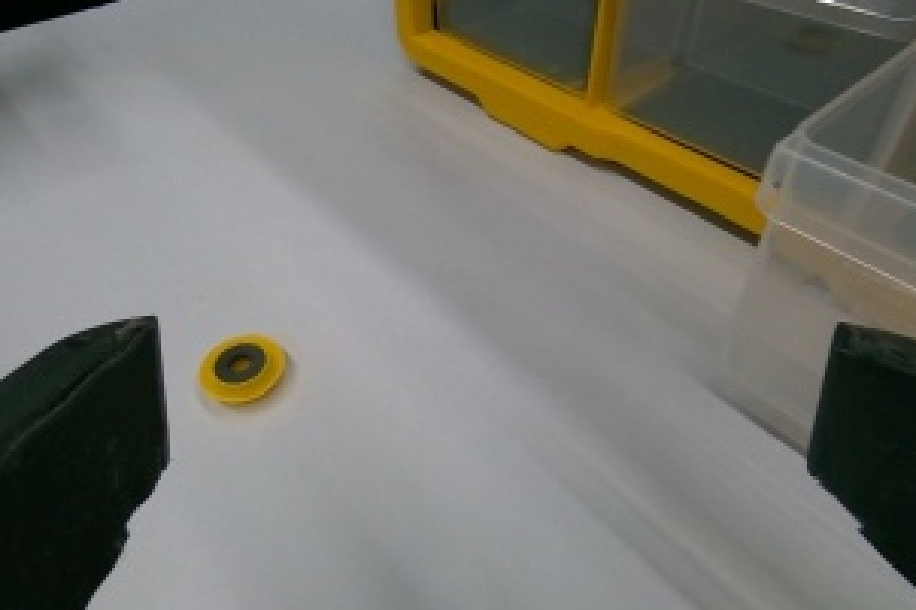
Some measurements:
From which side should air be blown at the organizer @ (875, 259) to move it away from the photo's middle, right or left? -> left
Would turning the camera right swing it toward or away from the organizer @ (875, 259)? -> toward
